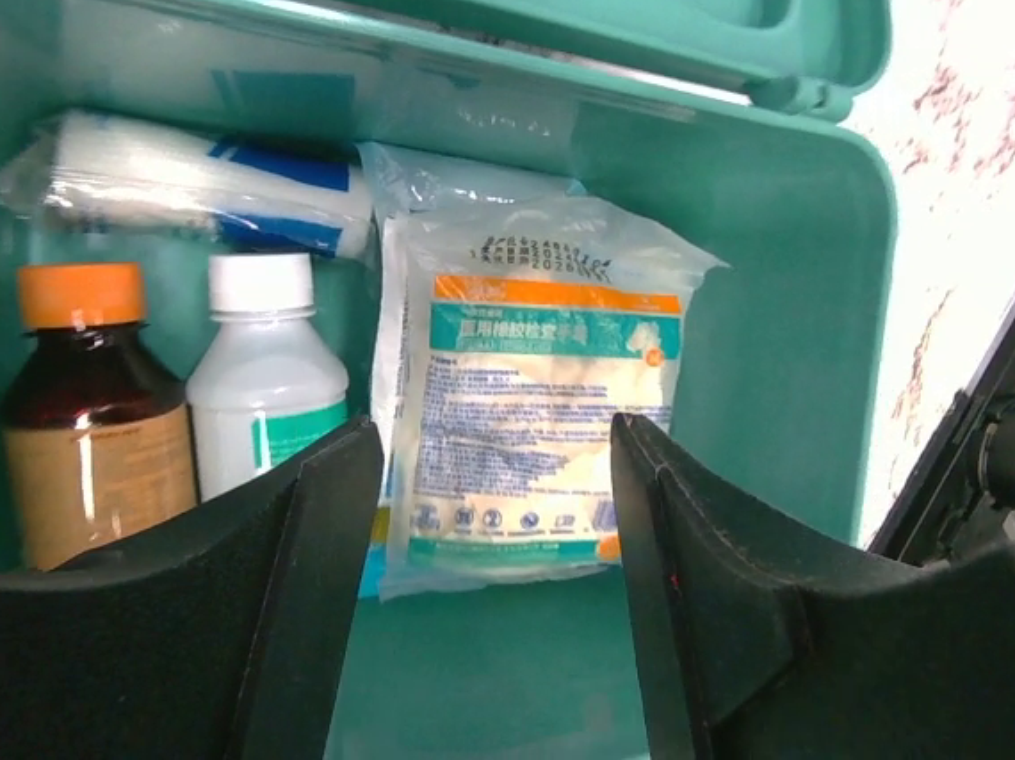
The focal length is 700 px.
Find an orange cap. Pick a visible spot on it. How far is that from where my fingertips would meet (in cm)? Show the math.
Where the fingertips would meet: at (494, 429), depth ≈ 14.9 cm
Orange cap: at (82, 296), depth ≈ 17.8 cm
Forward = object depth - fingertip depth = 17.8 - 14.9 = 2.9 cm
Right of the fingertips ≈ -10.7 cm
Down from the fingertips ≈ -3.0 cm
Total distance = sqrt(forward^2 + right^2 + down^2) = sqrt(2.9^2 + (-10.7)^2 + (-3.0)^2) = 11.5 cm
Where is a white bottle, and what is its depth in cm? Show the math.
Location: (267, 365)
Edge pixels: (188, 381), (339, 360)
Span in the image = sqrt((339 - 188)^2 + (381 - 360)^2) = 152 px
Physical span ≈ 4.2 cm
Distance from the camera = focal length * physical span / span in the image = 700 * 4.2 / 152 = 19.3 cm
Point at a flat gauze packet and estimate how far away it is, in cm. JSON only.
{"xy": [531, 396], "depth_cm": 20.3}
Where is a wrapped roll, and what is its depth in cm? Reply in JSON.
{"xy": [184, 189], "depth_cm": 18.8}
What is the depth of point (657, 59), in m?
0.150
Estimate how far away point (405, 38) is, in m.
0.120
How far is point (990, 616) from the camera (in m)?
0.036
